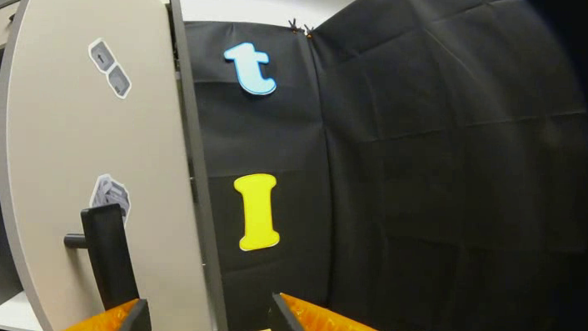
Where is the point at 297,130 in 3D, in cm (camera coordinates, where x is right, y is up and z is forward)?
(2.0, 16.1, 110.2)

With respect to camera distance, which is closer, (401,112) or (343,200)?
(401,112)

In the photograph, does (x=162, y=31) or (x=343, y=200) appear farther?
(x=343, y=200)

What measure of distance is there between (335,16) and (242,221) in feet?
3.42

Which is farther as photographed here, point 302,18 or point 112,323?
point 302,18

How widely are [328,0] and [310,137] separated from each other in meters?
1.07

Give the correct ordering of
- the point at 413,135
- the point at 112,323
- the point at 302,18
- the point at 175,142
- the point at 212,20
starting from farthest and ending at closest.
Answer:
the point at 302,18
the point at 212,20
the point at 413,135
the point at 175,142
the point at 112,323

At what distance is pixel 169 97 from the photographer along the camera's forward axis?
0.30 meters

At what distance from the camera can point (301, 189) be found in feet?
3.55

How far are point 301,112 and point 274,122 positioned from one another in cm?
14.6

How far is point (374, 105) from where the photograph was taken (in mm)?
939

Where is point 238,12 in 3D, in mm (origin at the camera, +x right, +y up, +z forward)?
(-194, 849, 1095)

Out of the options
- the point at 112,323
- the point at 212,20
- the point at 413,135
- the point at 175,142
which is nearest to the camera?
the point at 112,323

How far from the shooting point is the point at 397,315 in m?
0.81

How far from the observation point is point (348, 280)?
103.5cm

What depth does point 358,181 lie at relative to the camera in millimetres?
1026

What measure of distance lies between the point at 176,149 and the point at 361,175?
0.82m

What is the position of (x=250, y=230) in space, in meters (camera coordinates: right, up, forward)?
(-0.157, -0.276, 0.969)

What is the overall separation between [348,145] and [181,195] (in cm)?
85.7

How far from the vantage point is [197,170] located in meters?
0.33

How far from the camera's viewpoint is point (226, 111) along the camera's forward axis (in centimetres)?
97.0

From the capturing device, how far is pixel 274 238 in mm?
1011

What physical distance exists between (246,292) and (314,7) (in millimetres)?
1674
